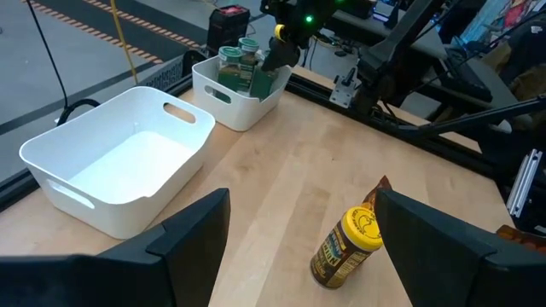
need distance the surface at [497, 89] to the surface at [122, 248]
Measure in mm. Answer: 1251 millimetres.
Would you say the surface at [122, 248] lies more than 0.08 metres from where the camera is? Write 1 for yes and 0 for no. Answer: 0
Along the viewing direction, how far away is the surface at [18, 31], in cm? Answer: 207.0 centimetres.
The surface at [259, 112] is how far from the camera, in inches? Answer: 21.4 inches.
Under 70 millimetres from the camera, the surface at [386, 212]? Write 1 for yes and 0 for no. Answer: 0
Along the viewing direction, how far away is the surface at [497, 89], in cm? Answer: 96.8 centimetres.
